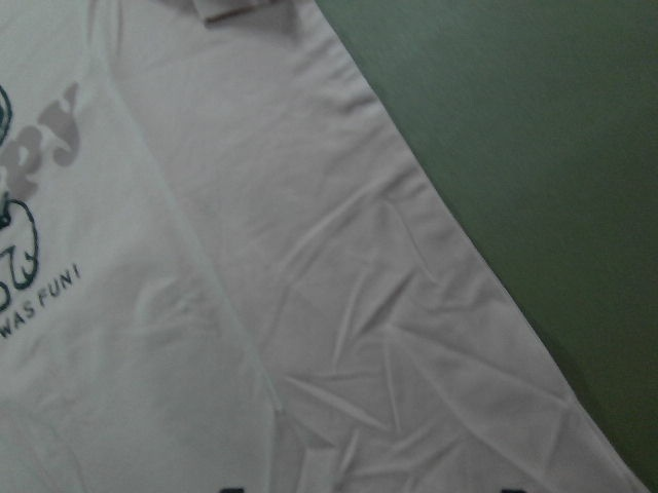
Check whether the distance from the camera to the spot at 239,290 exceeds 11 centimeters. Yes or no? Yes.
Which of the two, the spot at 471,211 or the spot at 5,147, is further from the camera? The spot at 5,147 is deeper.
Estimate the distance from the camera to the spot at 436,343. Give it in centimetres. Estimated at 20.8 centimeters.
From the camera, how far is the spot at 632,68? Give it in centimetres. I'd estimate 19.5 centimeters.
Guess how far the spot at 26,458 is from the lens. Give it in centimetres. Maybe 26.6 centimeters.
